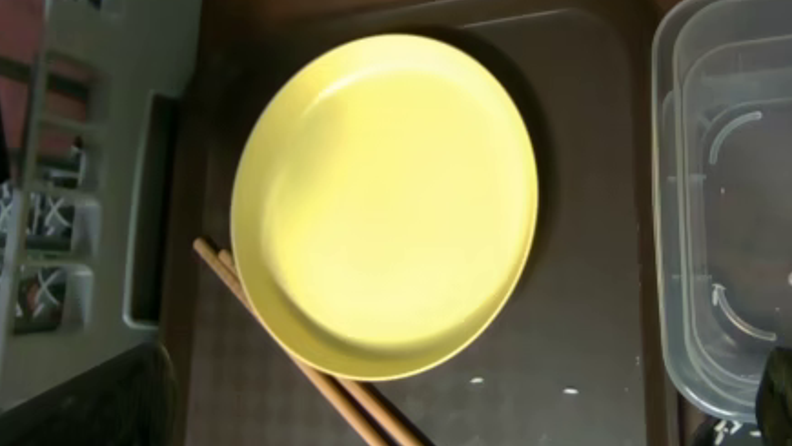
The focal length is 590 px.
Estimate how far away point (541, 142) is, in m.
0.306
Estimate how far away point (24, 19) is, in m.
0.320
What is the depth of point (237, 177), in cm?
34.8
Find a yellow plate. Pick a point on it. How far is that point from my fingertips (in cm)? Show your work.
Where the fingertips would meet: at (457, 398), depth ≈ 9.5 cm
Yellow plate: at (385, 208), depth ≈ 33.1 cm
Ahead = object depth - fingertip depth = 33.1 - 9.5 = 23.6 cm
Right of the fingertips ≈ -4.1 cm
Down from the fingertips ≈ -2.0 cm
Straight-line distance = sqrt(ahead^2 + right^2 + down^2) = sqrt(23.6^2 + (-4.1)^2 + (-2.0)^2) = 24.0 cm
